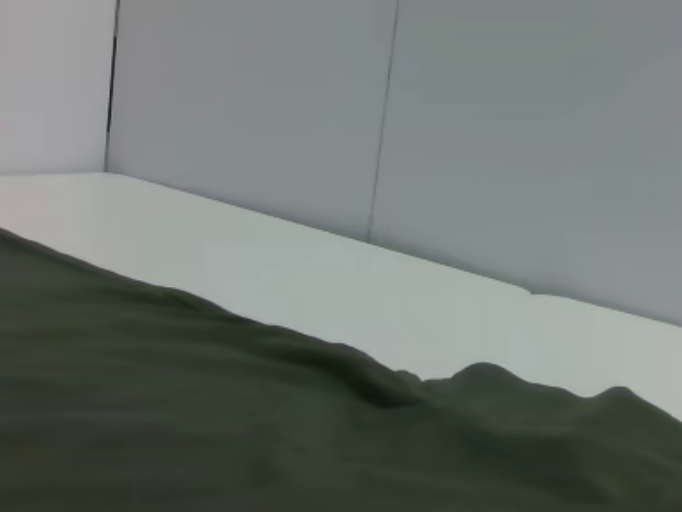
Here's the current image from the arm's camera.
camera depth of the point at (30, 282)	73.5 centimetres
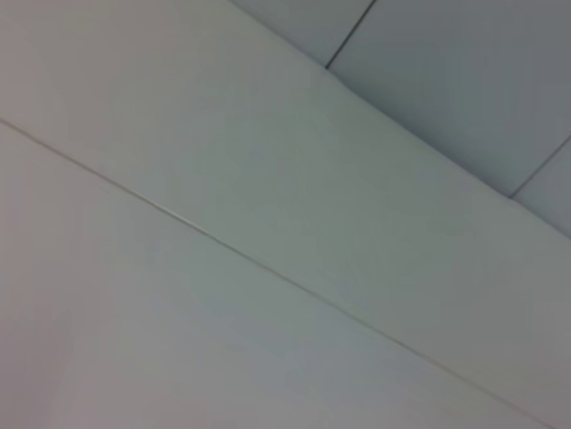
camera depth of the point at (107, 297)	25.4 centimetres
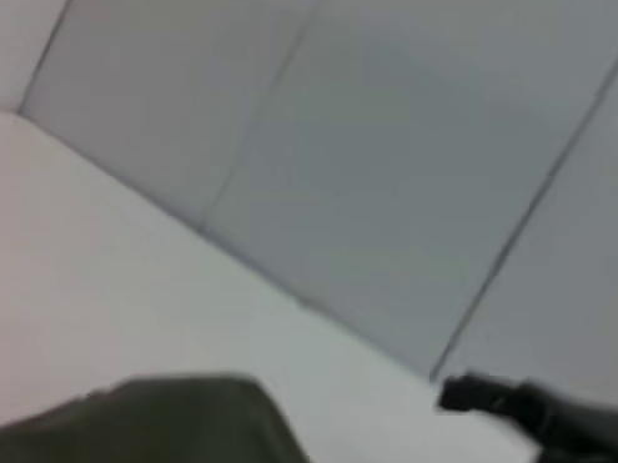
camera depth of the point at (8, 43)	107.6 centimetres
